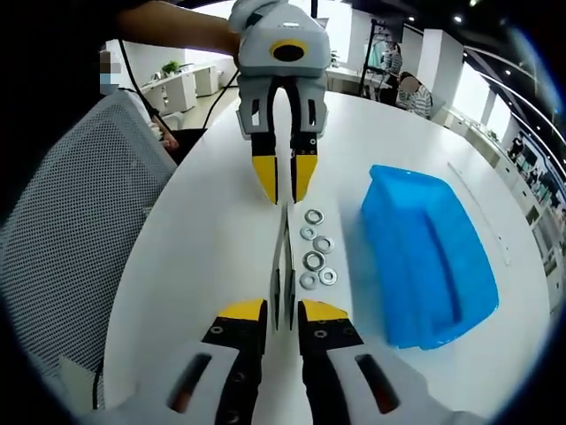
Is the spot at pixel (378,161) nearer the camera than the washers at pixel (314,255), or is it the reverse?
The washers at pixel (314,255)
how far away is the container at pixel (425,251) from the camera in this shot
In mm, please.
Roughly 162 mm
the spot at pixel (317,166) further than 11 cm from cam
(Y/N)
Y
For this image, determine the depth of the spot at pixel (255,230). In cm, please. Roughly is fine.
Roughly 18 cm
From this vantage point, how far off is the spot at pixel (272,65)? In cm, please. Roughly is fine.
Roughly 12 cm
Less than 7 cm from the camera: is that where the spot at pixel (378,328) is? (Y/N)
N
